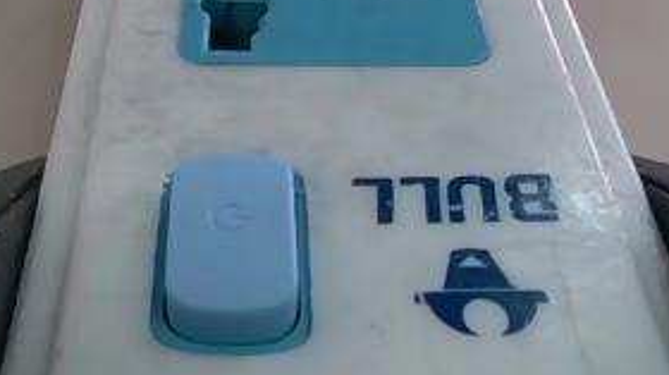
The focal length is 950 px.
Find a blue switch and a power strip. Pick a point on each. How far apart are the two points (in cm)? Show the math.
Blue switch: at (232, 287), depth ≈ 7.5 cm
Power strip: at (357, 354), depth ≈ 7.4 cm
Gap in the image plane ≈ 1.1 cm
Depth gap = 7.5 - 7.4 = 0.1 cm
Straight-line distance = sqrt(gap in the image plane^2 + depth gap^2) = sqrt(1.1^2 + 0.1^2) = 1.1 cm
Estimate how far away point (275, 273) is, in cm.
7.6
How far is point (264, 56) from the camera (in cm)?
10.1
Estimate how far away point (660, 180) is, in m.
0.087
